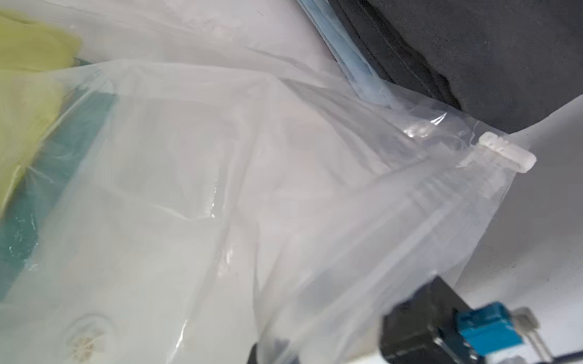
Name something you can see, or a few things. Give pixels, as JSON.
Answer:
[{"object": "white slider", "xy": [506, 153]}, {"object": "see-through vacuum bag", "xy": [213, 175]}]

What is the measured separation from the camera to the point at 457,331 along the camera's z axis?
147 millimetres

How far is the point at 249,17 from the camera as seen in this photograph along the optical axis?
0.375 meters

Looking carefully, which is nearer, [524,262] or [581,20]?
[581,20]

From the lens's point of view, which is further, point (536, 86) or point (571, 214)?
point (571, 214)

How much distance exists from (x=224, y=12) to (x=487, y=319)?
0.356 metres

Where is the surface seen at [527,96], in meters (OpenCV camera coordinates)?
(0.172, -0.059, 0.264)

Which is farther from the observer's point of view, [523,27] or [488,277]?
[488,277]

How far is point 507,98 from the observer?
260mm

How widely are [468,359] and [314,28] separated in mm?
318

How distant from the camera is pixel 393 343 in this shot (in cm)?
14.9

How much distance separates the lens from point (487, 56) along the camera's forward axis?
26.2cm

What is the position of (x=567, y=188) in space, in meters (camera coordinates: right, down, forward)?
(0.257, 0.005, 0.344)

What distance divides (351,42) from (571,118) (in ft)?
0.750

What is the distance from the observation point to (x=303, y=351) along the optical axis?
150mm

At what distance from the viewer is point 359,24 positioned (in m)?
0.293

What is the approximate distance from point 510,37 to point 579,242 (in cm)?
19.4

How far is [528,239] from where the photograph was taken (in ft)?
1.114
